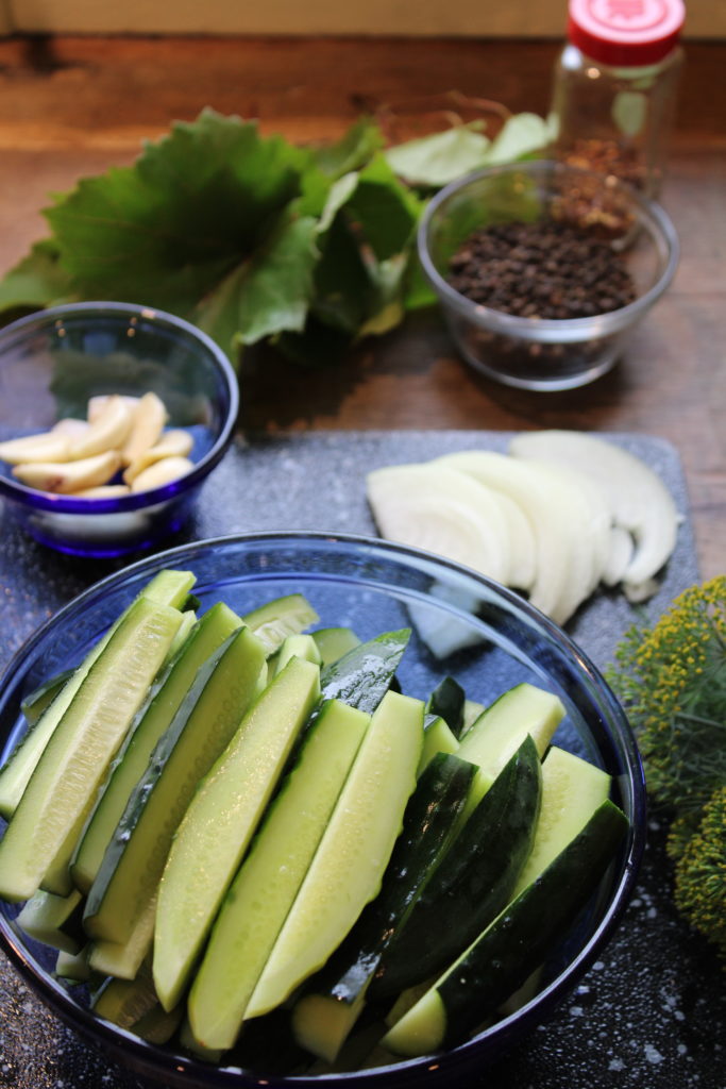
### How far should the jaws open to grab the clear glass bowl at (546, 336)? Give it in centimetres.
About 10.6cm

### Range to the bowl rim at (552, 324)? Give it in centimetres.
About 69.0cm

### Quick one: depth of the pile of peppercorn? Give it in centimetres.
About 72.2cm

### Bigger object, the peeled garlic clove at (69, 472) or the pile of peppercorn? answer pls
The pile of peppercorn

### What's the distance to the peeled garlic clove at (69, 472) from the camera position? Give it in centimetres.
About 63.4cm

### What's the spatial distance between the light green cucumber slice at (225, 824) and the clear glass bowl at (546, 336)? Give it in centimetres.
About 29.4cm

